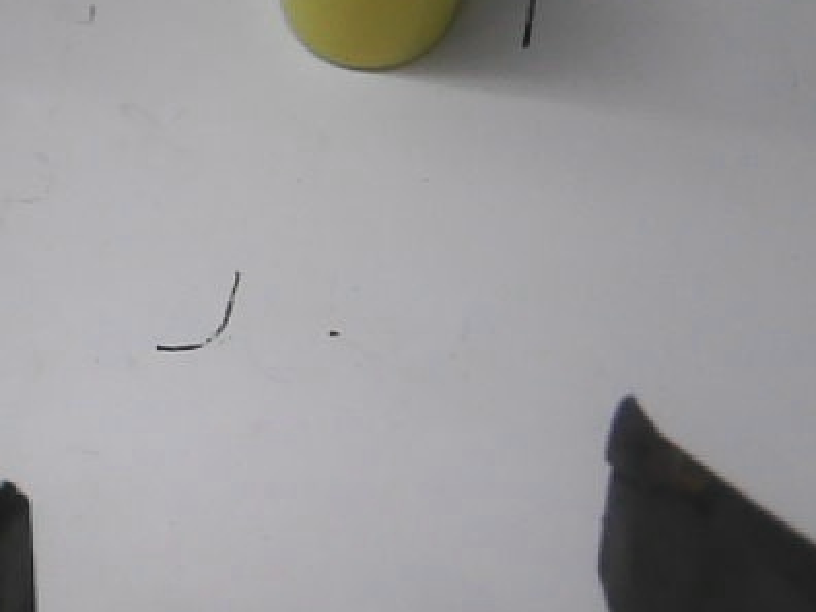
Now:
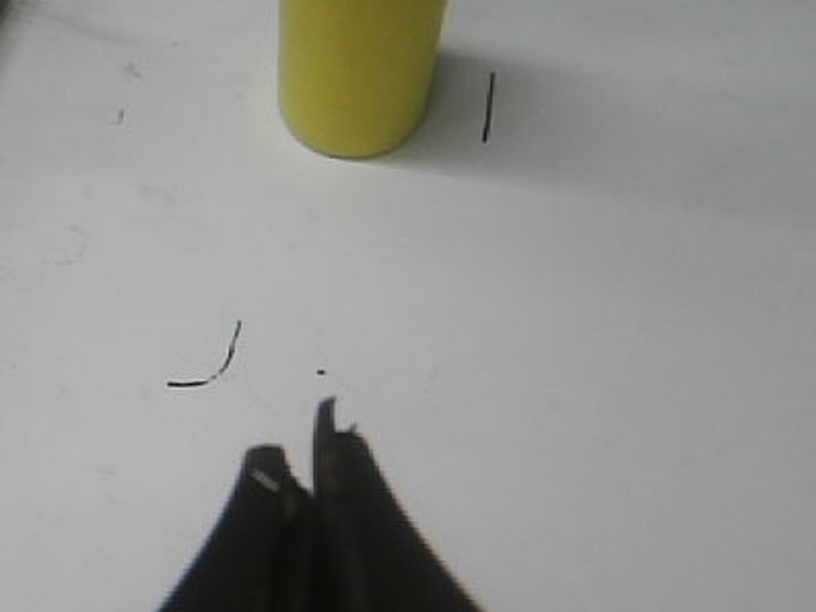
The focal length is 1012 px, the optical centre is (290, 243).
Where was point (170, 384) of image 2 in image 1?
[158, 348]
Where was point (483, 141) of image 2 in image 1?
[523, 46]
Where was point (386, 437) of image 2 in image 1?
[407, 411]
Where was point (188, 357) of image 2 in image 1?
[178, 316]
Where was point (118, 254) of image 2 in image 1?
[95, 188]
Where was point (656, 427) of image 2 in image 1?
[716, 398]
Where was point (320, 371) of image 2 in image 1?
[333, 332]
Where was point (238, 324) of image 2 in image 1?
[236, 276]
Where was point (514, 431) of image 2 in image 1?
[554, 403]
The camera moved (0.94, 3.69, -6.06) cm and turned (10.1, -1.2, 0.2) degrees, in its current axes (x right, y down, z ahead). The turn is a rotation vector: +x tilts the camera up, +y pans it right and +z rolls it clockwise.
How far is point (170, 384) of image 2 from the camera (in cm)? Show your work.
Same point in image 1: (158, 348)
Lens distortion: small
With the camera's turn undone = (158, 348) rotated by (-10.1, 1.2, -0.2) degrees = (176, 534)
Shift in y = 534 - 384 = 150 px
Pixels from centre = 534 - 243 = 291 px
Depth = (focal length * move down - pixels from centre * move ahead) / shift = (1012 * 3.69 - 291 * (-6.06)) / 150 = (3734.28 - (-1763.46)) / 150 = 5497.74 / 150 = 36.7 cm
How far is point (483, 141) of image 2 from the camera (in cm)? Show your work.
Same point in image 1: (523, 46)
Lens distortion: small
With the camera's turn undone = (523, 46) rotated by (-10.1, 1.2, -0.2) degrees = (541, 225)
Shift in y = 225 - 141 = 84 px
Pixels from centre = 225 - 243 = -18 px
Depth = (focal length * move down - pixels from centre * move ahead) / shift = (1012 * 3.69 - (-18) * (-6.06)) / 84 = (3734.28 - 109.08) / 84 = 3625.2 / 84 = 43.2 cm
